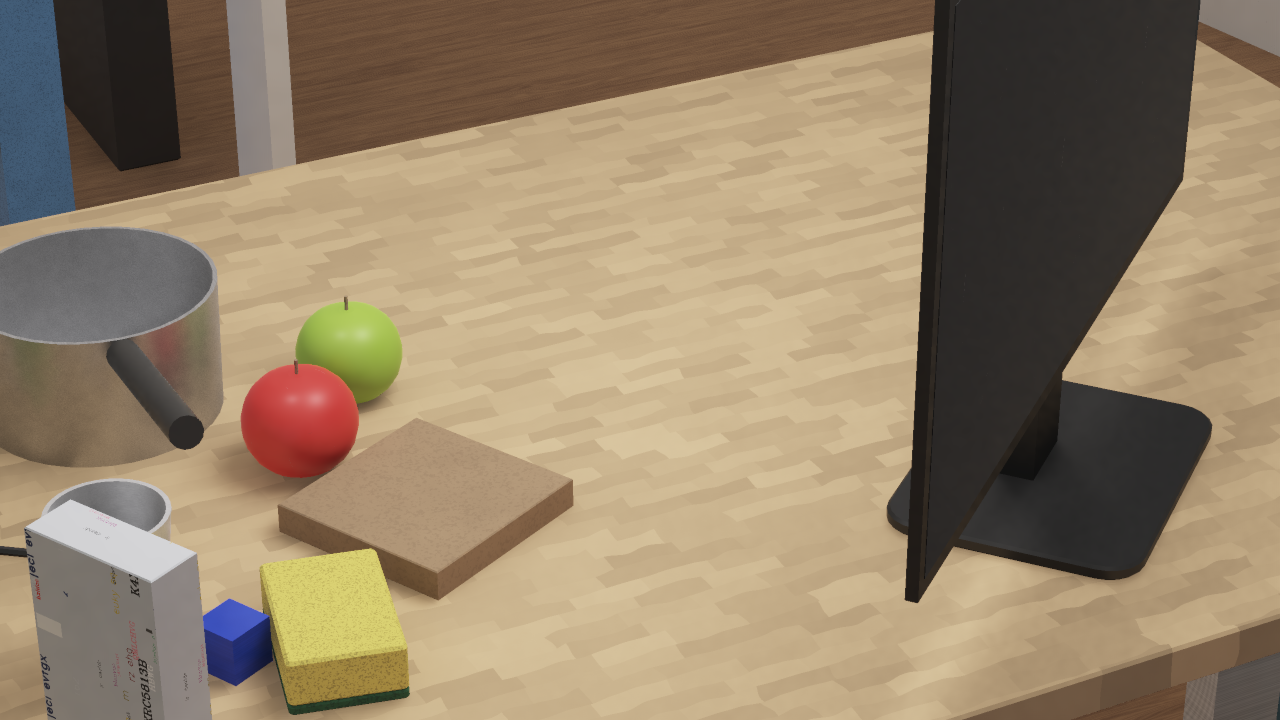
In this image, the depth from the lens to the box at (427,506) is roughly 1.86 m.
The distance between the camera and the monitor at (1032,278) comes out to 1.75 m.
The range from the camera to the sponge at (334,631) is 1.71 m.
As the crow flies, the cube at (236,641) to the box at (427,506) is 0.19 m.
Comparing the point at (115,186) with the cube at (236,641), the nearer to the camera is the cube at (236,641).
